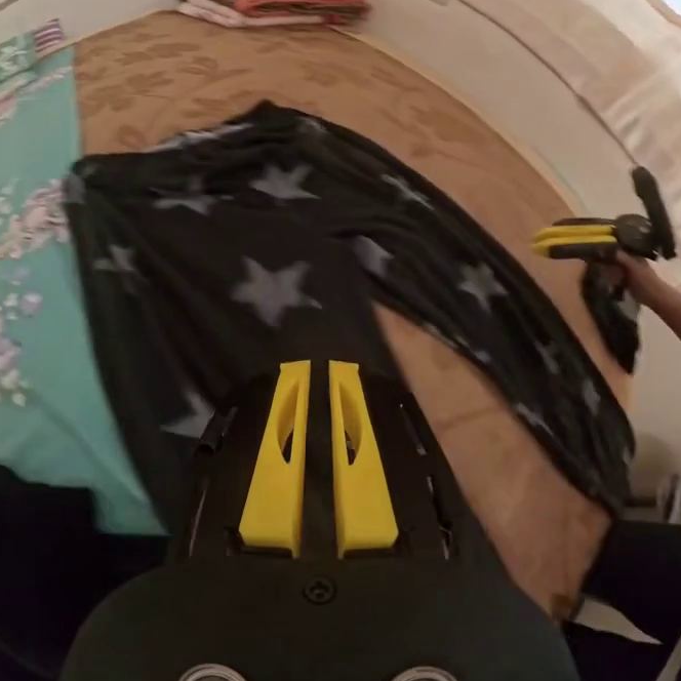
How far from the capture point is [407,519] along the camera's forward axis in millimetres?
62

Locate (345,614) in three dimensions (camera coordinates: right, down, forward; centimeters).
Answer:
(0.1, 5.0, 3.8)

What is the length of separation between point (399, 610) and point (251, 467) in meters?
0.053

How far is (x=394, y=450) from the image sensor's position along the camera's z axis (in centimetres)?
8.1

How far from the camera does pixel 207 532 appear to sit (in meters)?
0.055

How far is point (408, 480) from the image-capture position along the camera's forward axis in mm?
72

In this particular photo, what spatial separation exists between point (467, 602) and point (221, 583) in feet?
0.163

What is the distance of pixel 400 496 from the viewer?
0.068 metres

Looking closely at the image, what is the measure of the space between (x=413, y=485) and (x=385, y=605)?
0.115ft

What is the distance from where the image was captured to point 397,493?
0.226 feet

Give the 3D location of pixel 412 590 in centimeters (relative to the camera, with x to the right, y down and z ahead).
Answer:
(1.5, 4.8, 4.2)

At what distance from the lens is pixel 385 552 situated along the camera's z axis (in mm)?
56

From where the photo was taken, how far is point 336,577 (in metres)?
0.044

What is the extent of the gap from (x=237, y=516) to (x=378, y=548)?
36 mm

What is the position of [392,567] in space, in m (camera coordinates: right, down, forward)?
(0.011, 0.045, 0.046)

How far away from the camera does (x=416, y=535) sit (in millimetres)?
58

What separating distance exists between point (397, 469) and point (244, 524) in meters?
0.044
